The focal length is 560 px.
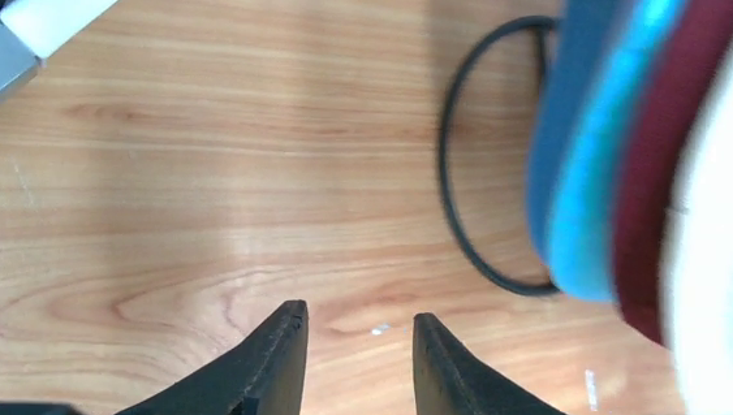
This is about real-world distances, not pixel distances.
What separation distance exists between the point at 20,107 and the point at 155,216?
0.178ft

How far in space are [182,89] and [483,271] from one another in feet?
0.531

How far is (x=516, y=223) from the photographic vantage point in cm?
29.0

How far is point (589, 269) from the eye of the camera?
0.185m

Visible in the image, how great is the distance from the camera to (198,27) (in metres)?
0.209

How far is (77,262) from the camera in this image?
0.189m

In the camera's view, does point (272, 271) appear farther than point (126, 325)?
Yes

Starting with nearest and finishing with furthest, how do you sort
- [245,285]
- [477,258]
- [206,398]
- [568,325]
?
[206,398], [245,285], [477,258], [568,325]

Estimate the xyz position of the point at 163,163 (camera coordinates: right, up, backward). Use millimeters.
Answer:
(-73, 16, -203)

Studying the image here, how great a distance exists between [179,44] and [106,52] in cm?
2.5

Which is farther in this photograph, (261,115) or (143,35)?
(261,115)

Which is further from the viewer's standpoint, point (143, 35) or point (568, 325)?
point (568, 325)

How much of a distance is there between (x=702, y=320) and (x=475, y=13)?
0.181 metres

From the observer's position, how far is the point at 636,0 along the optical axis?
0.459ft

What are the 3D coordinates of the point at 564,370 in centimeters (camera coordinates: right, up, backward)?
(11.2, -9.2, -31.2)

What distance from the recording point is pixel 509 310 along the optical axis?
0.290 meters

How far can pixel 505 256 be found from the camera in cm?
28.8

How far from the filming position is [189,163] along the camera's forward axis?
0.208 m

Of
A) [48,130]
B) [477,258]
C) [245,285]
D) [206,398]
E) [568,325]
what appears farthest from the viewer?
[568,325]

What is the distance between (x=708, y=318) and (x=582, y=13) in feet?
0.310

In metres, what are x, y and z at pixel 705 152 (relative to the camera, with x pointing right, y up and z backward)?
(0.077, 0.012, -0.129)

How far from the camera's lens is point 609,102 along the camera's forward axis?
0.489ft

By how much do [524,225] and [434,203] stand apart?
0.059 metres
